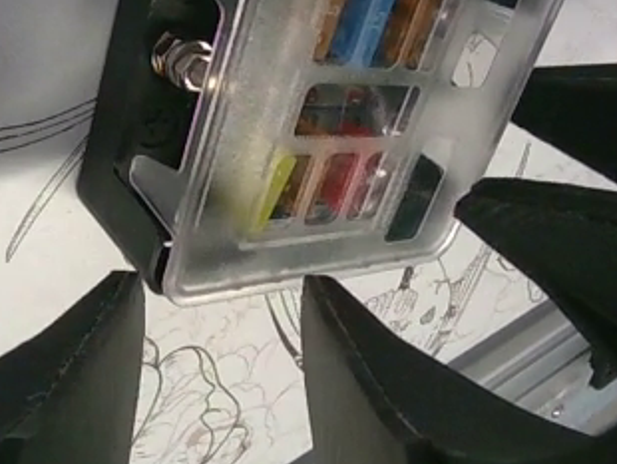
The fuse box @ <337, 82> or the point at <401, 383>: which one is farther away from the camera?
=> fuse box @ <337, 82>
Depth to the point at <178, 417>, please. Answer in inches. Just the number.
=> 9.5
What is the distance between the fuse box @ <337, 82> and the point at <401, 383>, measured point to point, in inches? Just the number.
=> 2.8
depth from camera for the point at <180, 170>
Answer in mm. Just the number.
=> 140
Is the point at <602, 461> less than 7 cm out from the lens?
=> Yep.
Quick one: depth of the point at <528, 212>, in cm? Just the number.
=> 17.3
